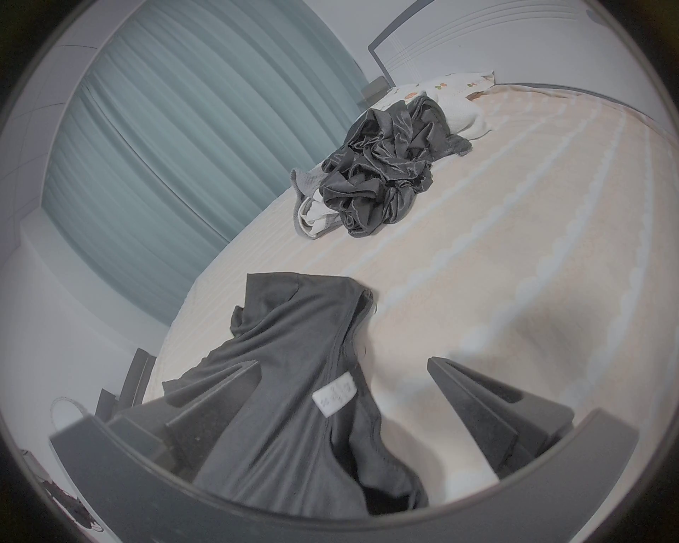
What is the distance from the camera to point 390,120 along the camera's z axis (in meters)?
0.255

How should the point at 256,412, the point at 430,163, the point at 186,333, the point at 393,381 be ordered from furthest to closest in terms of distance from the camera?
the point at 186,333
the point at 430,163
the point at 256,412
the point at 393,381

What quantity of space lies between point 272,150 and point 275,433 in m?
1.554

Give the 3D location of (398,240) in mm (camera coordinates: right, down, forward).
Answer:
(71, -38, 215)

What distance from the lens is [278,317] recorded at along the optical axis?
0.235 meters

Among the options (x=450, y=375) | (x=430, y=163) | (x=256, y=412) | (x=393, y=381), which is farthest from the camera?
(x=430, y=163)

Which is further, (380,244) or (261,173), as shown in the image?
(261,173)

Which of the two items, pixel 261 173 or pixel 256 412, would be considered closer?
pixel 256 412

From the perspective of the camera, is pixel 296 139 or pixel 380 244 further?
pixel 296 139

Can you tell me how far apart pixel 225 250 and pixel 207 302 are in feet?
2.222

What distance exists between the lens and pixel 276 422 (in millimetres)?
144

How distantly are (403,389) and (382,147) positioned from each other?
329mm

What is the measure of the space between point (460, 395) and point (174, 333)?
1.166 meters

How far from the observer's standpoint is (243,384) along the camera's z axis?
0.071m

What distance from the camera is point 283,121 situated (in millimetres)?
1078

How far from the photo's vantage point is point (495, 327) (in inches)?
4.05

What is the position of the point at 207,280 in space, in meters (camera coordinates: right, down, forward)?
(-0.748, 0.046, 0.899)

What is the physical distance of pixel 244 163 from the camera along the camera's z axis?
1.170 meters

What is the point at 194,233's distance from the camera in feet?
4.401

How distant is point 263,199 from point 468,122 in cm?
144.6

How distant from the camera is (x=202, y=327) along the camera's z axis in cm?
46.3

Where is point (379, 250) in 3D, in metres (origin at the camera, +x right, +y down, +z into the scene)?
(0.049, -0.026, 0.224)

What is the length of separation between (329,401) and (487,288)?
0.151m
